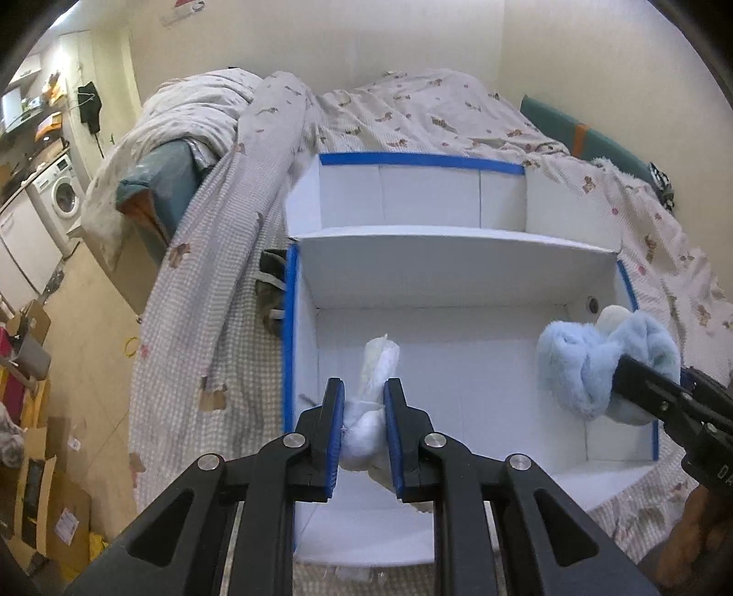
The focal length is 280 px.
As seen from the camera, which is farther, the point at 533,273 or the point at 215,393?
the point at 215,393

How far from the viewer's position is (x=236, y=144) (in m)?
0.47

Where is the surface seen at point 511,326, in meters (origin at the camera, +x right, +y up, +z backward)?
(0.177, -0.017, -0.304)

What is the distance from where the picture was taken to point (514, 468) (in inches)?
2.43

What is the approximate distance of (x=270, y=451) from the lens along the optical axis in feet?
0.24

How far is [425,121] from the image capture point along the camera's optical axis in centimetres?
83.3

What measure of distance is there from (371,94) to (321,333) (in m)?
1.10

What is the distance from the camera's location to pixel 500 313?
1.019 ft

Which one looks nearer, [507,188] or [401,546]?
[401,546]

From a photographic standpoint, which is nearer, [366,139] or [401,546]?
[401,546]

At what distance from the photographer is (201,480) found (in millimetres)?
57

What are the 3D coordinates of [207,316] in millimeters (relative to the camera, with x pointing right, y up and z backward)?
(-203, -5, -328)

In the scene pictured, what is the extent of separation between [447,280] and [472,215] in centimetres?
20.9

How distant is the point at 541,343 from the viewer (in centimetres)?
11.9

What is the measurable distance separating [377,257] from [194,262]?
0.914ft

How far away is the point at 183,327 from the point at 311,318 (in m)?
0.18

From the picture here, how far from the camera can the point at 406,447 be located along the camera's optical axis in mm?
77

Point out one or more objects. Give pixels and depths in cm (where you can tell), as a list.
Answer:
- washing machine [62, 197]
- bed [412, 110]: 84.5 cm
- open white box [458, 275]: 25.4 cm
